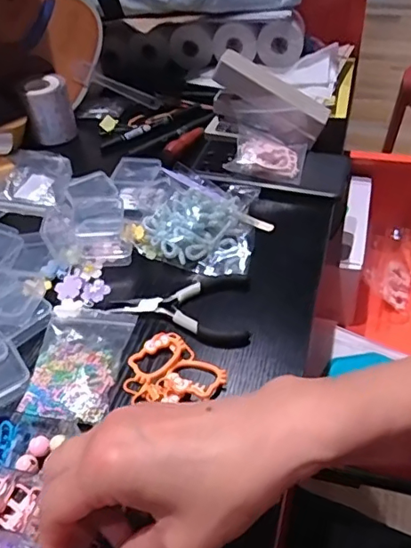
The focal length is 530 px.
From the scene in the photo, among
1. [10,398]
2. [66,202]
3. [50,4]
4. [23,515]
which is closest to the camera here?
[23,515]

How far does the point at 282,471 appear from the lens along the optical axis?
0.24 metres

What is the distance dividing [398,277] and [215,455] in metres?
0.48

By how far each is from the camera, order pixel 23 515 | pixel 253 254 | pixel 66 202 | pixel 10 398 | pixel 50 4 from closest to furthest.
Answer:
pixel 23 515
pixel 10 398
pixel 253 254
pixel 66 202
pixel 50 4

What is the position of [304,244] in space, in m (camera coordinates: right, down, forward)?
(0.092, -0.027, 0.491)

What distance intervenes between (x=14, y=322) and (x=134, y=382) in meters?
0.10

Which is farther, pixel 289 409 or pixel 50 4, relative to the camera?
pixel 50 4

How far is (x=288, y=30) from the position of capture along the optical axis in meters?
0.64

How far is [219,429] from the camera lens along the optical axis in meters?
0.25

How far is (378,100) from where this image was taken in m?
1.92

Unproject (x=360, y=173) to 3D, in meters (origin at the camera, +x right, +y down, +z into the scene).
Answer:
(0.198, -0.127, 0.674)

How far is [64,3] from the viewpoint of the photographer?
59.5 centimetres

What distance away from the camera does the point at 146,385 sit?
0.38 metres

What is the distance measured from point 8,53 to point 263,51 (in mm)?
305

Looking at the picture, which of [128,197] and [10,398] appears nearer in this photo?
[10,398]

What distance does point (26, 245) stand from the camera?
0.50 meters

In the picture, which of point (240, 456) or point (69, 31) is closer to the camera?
point (240, 456)

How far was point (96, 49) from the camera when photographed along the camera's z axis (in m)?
0.63

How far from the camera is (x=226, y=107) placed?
577mm

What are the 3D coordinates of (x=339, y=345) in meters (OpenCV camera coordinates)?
(0.139, 0.075, 0.547)

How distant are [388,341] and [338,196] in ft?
0.68

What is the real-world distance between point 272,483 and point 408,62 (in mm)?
2297

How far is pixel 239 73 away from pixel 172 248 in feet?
0.70
